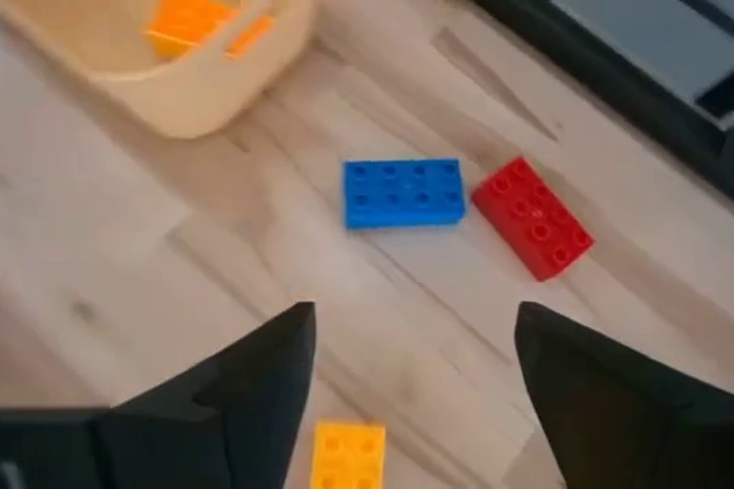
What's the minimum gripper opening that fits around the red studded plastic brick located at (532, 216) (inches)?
About 1.4 inches.
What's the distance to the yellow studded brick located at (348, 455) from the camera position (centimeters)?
About 19.4 centimeters.
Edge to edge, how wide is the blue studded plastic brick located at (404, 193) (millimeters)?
About 36 millimeters.
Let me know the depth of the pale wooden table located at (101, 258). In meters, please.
About 0.226 meters.
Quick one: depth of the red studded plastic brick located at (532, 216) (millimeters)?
About 235 millimeters.
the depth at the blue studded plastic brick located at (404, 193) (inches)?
About 9.1 inches.
